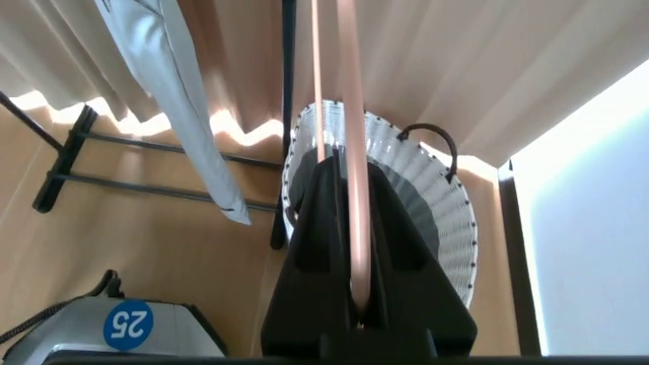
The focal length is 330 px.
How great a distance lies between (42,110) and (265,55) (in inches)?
31.62

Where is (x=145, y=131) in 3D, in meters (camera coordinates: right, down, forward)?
(-0.598, -0.178, 1.113)

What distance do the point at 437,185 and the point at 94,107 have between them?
1.11 meters

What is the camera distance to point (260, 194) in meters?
1.11

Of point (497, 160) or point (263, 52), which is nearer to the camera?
point (263, 52)

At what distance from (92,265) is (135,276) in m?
0.12

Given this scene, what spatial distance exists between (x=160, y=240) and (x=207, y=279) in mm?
184

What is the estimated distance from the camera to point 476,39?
2.703 ft

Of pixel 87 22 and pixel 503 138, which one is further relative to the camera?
pixel 503 138

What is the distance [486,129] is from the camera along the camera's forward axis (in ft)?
3.69

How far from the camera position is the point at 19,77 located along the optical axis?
99.2 cm

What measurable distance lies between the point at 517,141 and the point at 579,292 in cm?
52.4

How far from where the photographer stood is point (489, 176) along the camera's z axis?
122.7 cm

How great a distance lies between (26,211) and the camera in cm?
96.6

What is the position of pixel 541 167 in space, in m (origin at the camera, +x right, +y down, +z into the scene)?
(0.740, -0.054, 1.104)

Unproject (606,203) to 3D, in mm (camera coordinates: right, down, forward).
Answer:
(762, 52, 870)

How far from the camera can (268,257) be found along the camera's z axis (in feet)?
3.29

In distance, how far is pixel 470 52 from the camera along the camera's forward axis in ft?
2.83

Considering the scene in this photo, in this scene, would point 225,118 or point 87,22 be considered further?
point 225,118

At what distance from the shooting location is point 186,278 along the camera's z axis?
952 mm

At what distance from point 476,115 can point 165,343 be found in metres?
1.06
